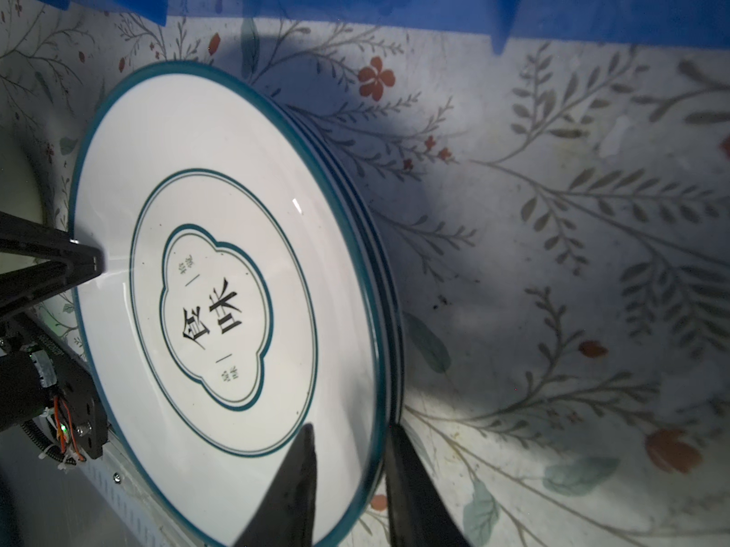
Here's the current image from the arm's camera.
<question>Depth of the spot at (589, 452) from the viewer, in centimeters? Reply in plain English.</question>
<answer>The spot at (589, 452) lies at roughly 10.2 centimeters from the camera.</answer>
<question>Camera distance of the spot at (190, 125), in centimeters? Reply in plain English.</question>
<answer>The spot at (190, 125) has a depth from the camera of 11.3 centimeters.</answer>
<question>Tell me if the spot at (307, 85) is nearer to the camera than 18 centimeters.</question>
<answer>yep</answer>
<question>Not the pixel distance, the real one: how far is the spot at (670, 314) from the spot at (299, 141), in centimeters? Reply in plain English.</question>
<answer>The spot at (299, 141) lies at a distance from the spot at (670, 314) of about 11.2 centimeters.</answer>
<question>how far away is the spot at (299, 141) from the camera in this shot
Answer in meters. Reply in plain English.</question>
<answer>Measured from the camera, the spot at (299, 141) is 0.088 meters away.</answer>
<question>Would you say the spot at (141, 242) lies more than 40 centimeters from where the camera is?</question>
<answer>nope</answer>
